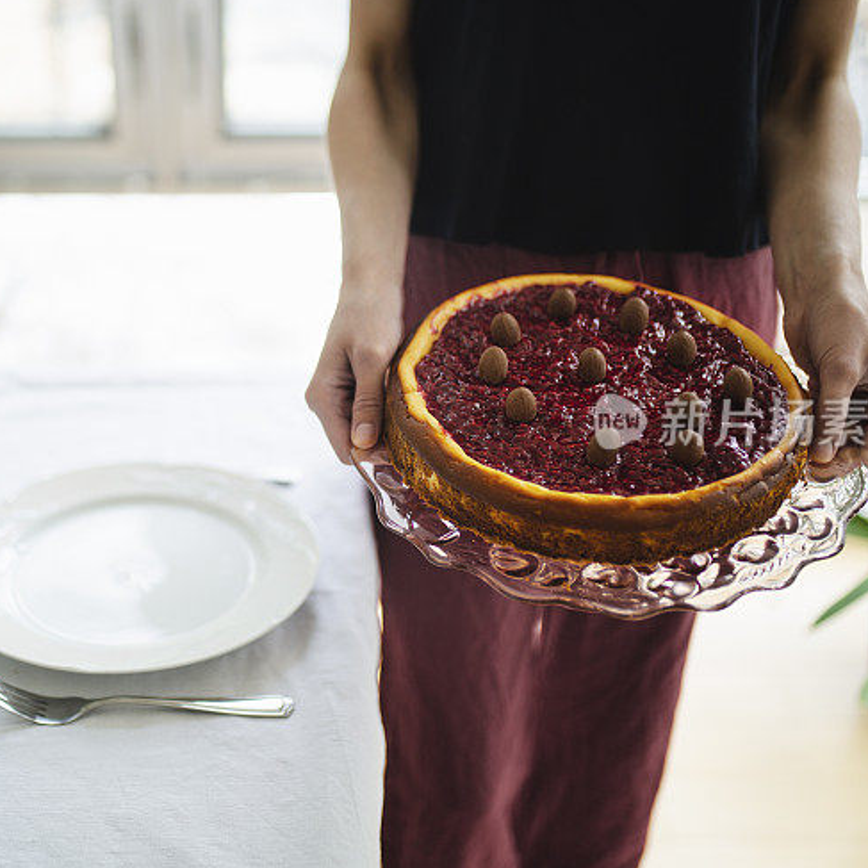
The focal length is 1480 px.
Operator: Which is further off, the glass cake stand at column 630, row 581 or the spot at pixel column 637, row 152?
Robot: The spot at pixel column 637, row 152 is deeper.
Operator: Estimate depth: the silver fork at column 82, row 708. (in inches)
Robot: I'd estimate 35.3 in.
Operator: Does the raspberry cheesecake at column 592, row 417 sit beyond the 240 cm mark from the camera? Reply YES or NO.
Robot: NO
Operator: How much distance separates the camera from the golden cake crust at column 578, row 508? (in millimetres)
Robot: 914 mm, roughly.
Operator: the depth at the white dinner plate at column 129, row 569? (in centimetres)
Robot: It's 101.1 cm away.
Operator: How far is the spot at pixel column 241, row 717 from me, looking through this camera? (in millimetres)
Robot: Estimated at 896 mm.
